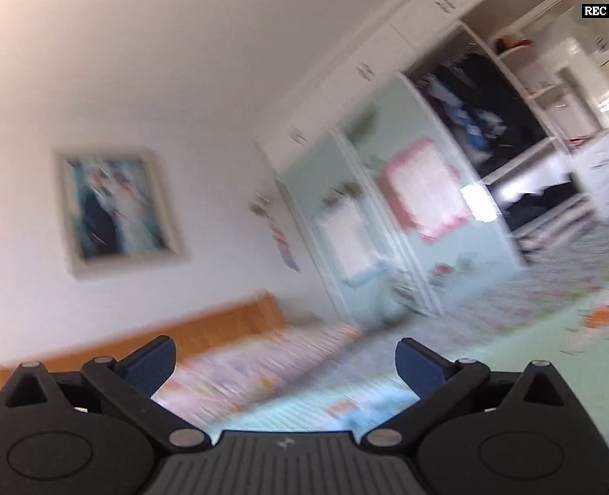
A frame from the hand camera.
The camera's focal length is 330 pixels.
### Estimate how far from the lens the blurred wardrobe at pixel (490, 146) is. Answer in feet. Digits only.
6.5

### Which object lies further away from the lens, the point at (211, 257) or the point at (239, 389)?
point at (211, 257)

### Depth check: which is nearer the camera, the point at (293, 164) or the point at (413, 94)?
point at (413, 94)

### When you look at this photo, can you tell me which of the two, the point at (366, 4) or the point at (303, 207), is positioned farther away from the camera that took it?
point at (303, 207)

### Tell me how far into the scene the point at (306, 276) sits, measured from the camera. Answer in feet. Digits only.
8.9

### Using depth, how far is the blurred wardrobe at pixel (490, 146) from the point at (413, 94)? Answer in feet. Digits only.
2.2

